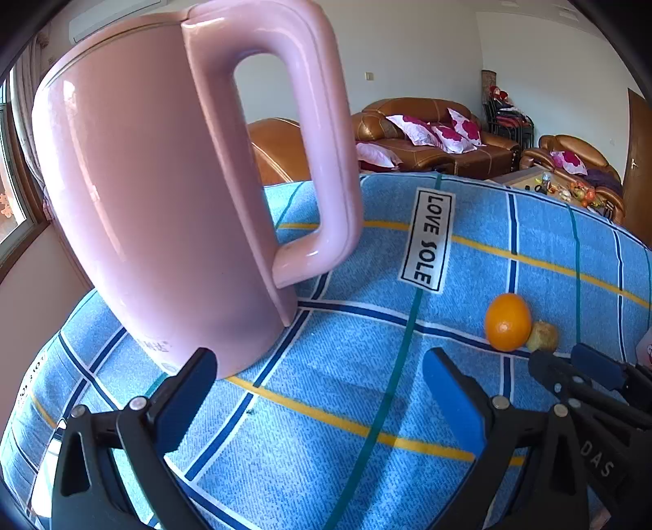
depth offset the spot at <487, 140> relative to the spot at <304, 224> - 1.9 meters.
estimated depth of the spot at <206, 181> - 0.1 meters.
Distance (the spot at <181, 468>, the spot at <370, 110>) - 2.6 meters.
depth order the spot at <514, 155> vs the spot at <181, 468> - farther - The spot at <514, 155>.
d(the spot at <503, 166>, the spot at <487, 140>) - 0.5 meters.
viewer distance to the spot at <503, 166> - 2.0 meters.
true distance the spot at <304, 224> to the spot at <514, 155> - 3.3 meters.
